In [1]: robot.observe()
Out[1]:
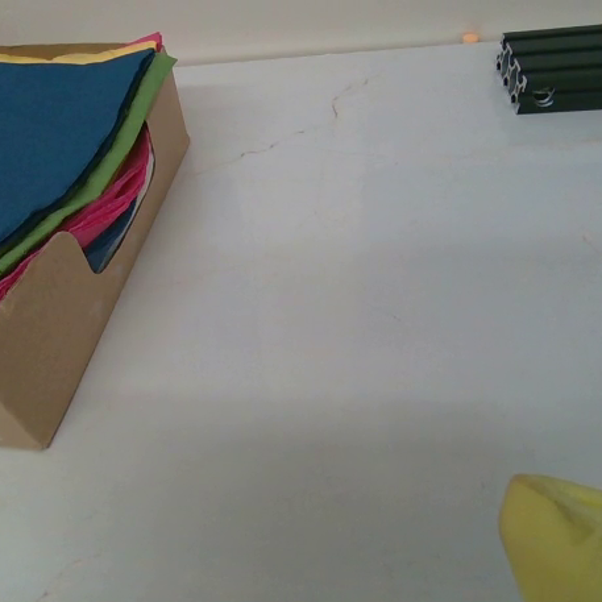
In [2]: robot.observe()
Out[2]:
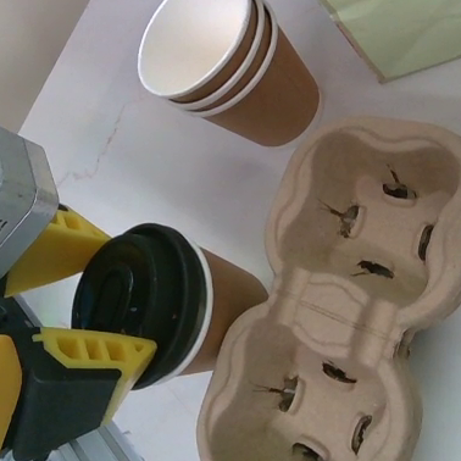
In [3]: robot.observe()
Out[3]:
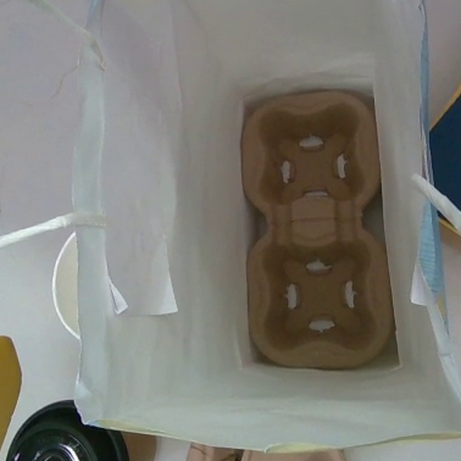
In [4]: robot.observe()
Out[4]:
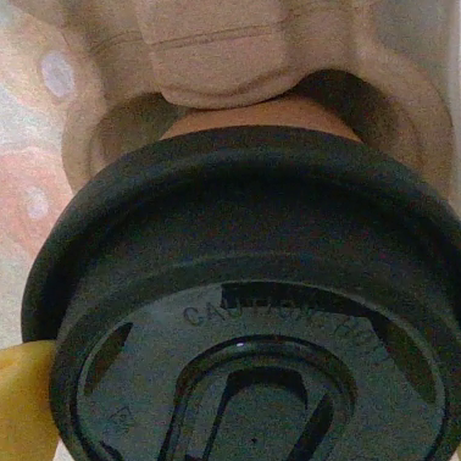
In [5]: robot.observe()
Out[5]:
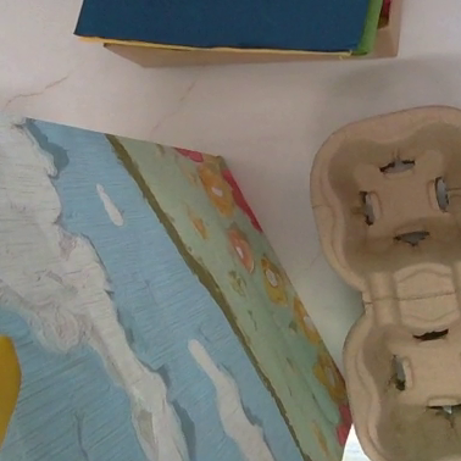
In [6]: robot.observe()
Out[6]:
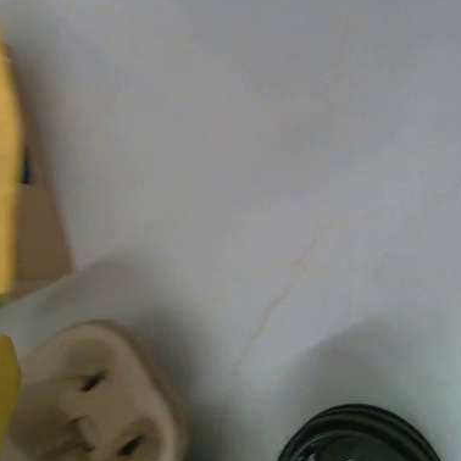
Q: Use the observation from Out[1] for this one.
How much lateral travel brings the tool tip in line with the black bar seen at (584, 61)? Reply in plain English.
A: Laterally, the black bar seen at (584, 61) lies away from the gripper tips by 0.193 metres to the right.
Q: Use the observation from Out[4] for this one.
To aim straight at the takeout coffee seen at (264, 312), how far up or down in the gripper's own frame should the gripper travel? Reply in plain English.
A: To bring the jaws onto the takeout coffee seen at (264, 312) vertically in the wrist view, the gripper should travel 0.025 metres up.
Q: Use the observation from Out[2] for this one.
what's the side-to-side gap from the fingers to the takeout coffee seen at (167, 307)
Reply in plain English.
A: The horizontal offset in the image from the tool tip to the takeout coffee seen at (167, 307) is 0.043 metres to the left.
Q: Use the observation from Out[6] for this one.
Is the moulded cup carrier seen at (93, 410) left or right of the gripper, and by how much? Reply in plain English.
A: The lateral offset of the moulded cup carrier seen at (93, 410) from the gripper fingertips is 0.102 metres to the left.
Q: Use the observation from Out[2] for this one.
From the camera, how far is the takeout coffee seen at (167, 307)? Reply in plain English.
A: The estimated depth of the takeout coffee seen at (167, 307) from the camera is 0.237 metres.
